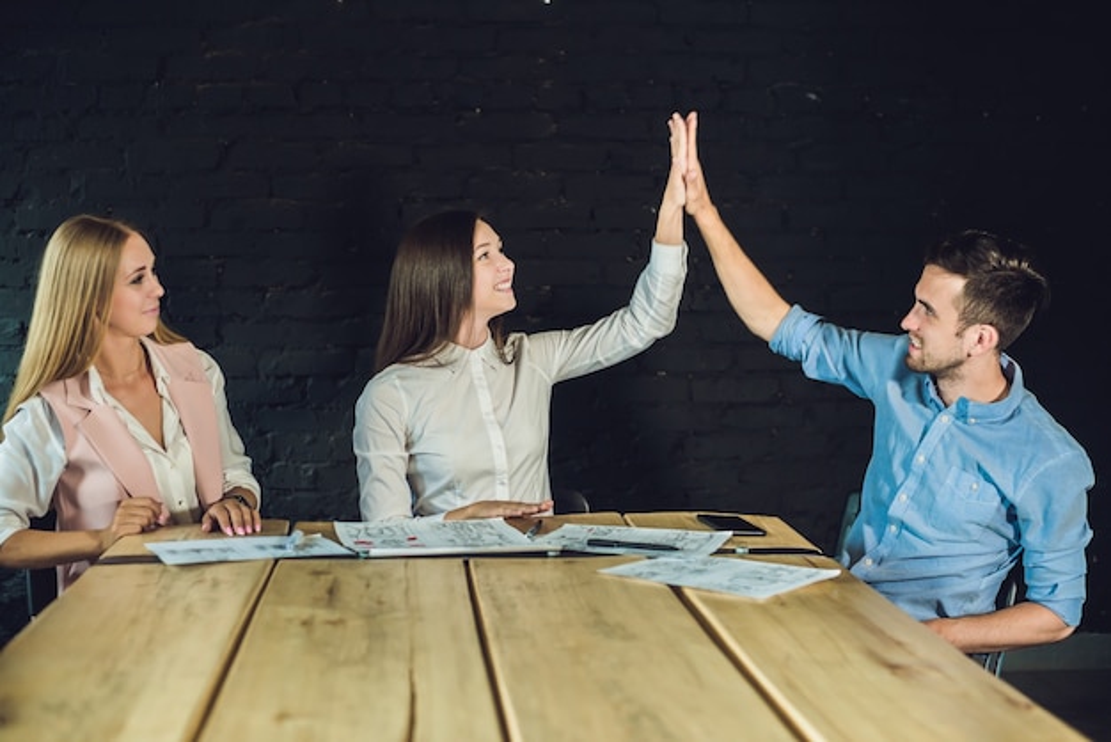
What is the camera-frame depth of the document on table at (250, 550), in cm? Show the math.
Edge pixels: (152, 554), (340, 543)
Real span parallel to the image plane ≈ 34.2 cm
Apparent span = √((340 - 152)² + (554 - 543)²) = 188 px
Focal length ≈ 1270 px
Distance from the camera = focal length × real span / apparent span = 1270 × 34.2 / 188 = 231.0 cm
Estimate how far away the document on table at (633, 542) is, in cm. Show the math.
Edge pixels: (537, 537), (721, 547)
Real span parallel to the image plane ≈ 34.8 cm
Apparent span = √((721 - 537)² + (547 - 537)²) = 184 px
Distance from the camera = focal length × real span / apparent span = 1270 × 34.8 / 184 = 240.2 cm
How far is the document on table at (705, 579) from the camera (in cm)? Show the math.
Edge pixels: (601, 569), (840, 574)
Real span parallel to the image plane ≈ 39.5 cm
Apparent span = √((840 - 601)² + (574 - 569)²) = 239 px
Distance from the camera = focal length × real span / apparent span = 1270 × 39.5 / 239 = 209.9 cm
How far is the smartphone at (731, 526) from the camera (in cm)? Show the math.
Edge pixels: (696, 519), (766, 530)
Real span parallel to the image plane ≈ 14.2 cm
Apparent span = √((766 - 696)² + (530 - 519)²) = 71 px
Distance from the camera = focal length × real span / apparent span = 1270 × 14.2 / 71 = 254.0 cm
